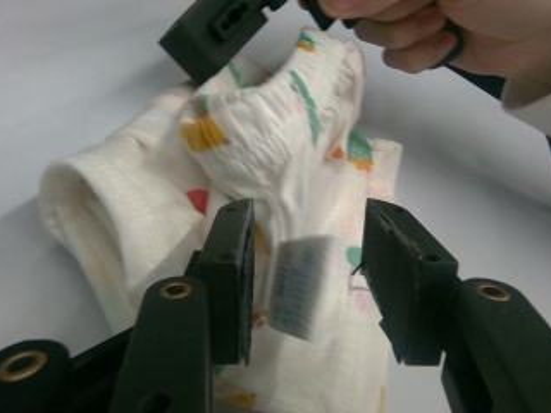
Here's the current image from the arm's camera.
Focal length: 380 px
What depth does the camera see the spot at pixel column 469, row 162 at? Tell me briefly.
About 26.5 cm.
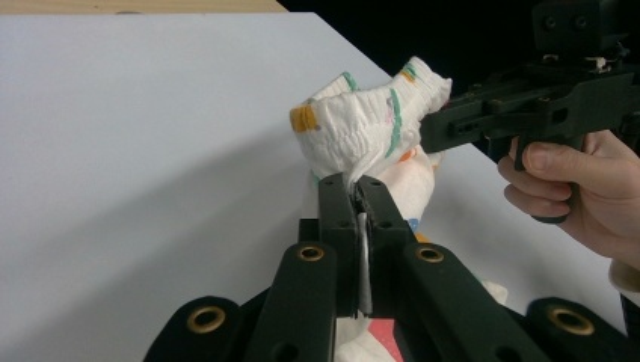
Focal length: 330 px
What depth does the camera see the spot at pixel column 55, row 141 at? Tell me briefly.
About 17.1 cm.
